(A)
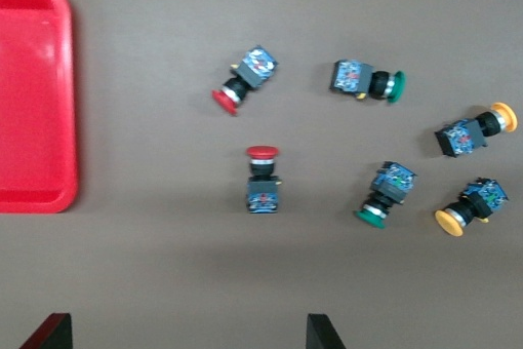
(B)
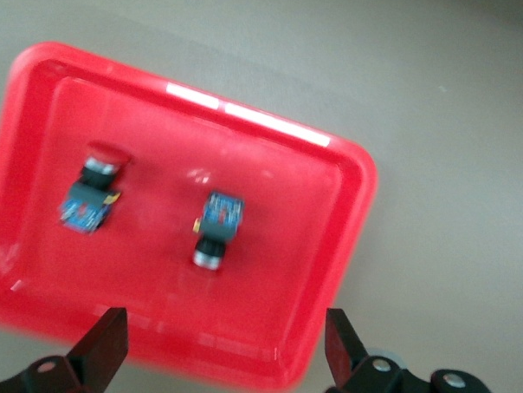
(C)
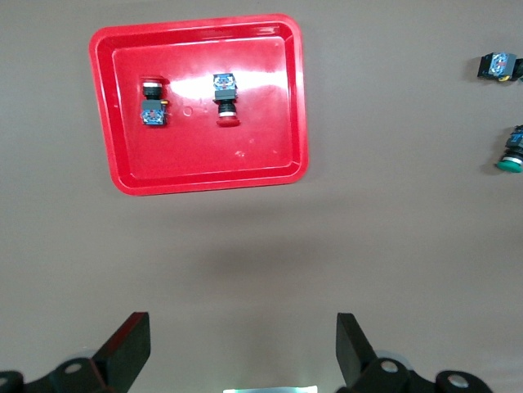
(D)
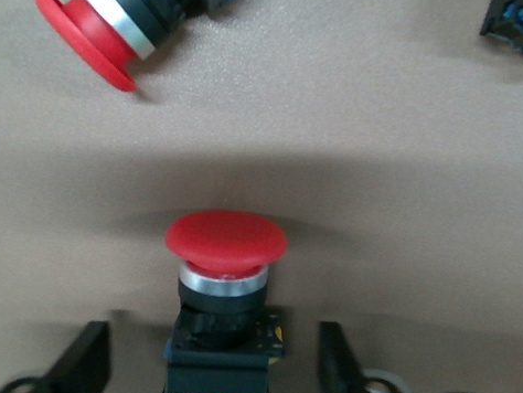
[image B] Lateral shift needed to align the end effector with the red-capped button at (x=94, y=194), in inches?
left: 5 in
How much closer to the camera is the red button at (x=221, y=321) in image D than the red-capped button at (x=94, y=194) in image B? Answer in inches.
6 in
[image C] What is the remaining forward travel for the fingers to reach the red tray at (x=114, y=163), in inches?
14 in
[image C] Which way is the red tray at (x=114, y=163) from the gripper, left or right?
left
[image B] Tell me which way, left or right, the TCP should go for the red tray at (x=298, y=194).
right
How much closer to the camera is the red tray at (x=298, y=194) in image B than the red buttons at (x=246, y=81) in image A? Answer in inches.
5 in
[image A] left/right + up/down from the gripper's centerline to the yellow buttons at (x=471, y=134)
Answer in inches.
right: 12 in and up: 3 in
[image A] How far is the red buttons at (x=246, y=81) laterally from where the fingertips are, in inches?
right: 2 in
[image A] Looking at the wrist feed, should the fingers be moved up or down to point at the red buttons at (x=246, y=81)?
up
